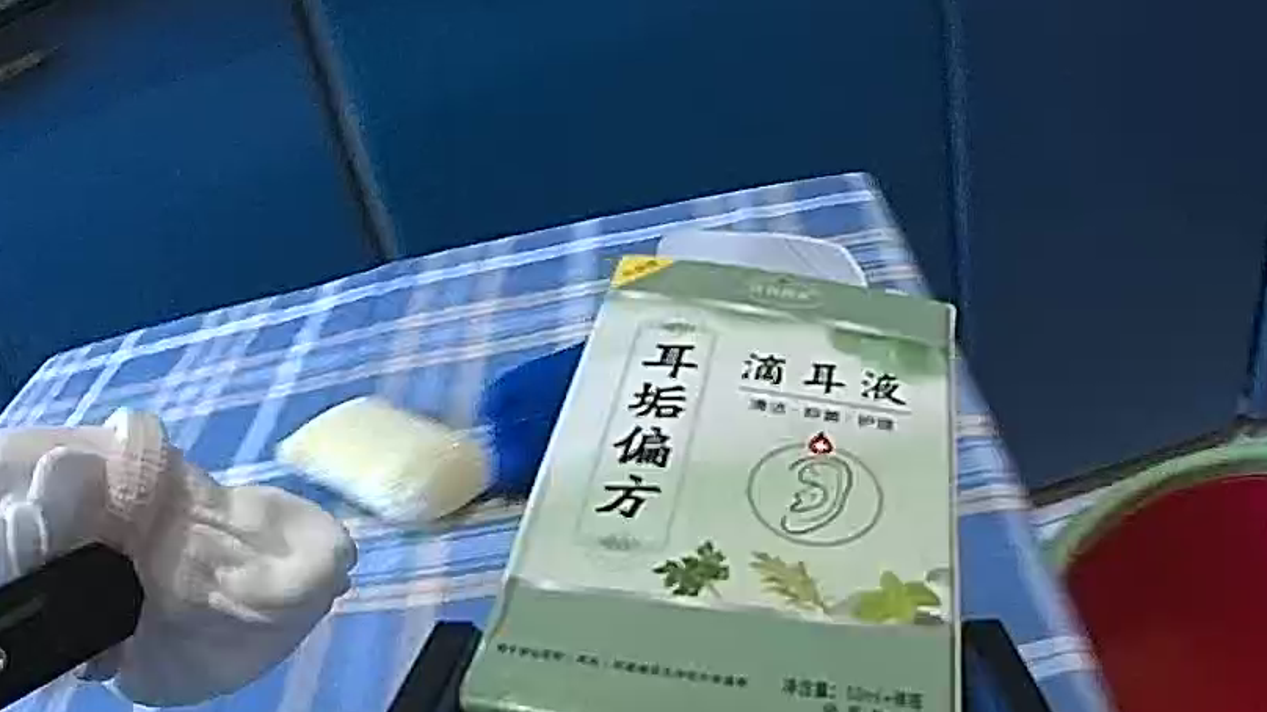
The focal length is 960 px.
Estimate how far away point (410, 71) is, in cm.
63.7
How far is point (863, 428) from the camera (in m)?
0.13
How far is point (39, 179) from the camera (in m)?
0.60
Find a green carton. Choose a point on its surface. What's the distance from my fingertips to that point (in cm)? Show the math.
Where the fingertips would meet: at (721, 659), depth ≈ 12.9 cm
Green carton: at (751, 540), depth ≈ 11.5 cm
Ahead = object depth - fingertip depth = 11.5 - 12.9 = -1.4 cm
Right of the fingertips ≈ 0.4 cm
Down from the fingertips ≈ -1.9 cm
Straight-line distance = √(ahead² + right² + down²) = √((-1.4)² + 0.4² + (-1.9)²) = 2.4 cm
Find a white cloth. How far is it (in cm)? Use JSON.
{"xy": [179, 548], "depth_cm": 16.2}
